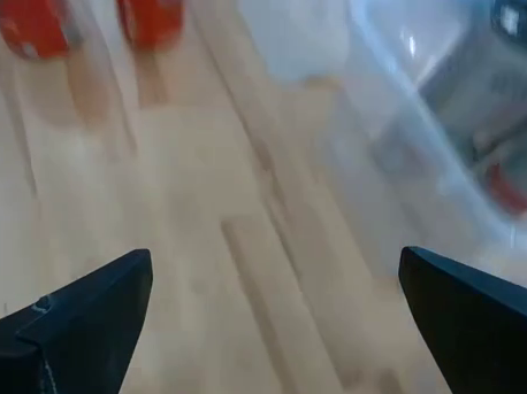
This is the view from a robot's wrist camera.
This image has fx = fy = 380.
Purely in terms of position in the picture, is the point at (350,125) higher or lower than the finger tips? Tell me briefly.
In the picture, the point at (350,125) appears higher than the finger tips.
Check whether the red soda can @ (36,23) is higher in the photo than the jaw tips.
Yes.
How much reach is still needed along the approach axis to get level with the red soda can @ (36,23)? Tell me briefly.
11.0 inches ahead.
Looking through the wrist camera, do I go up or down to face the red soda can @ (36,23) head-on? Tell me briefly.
I'd say up.
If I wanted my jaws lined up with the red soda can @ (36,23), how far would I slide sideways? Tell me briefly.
Around 8.0 inches to the left.
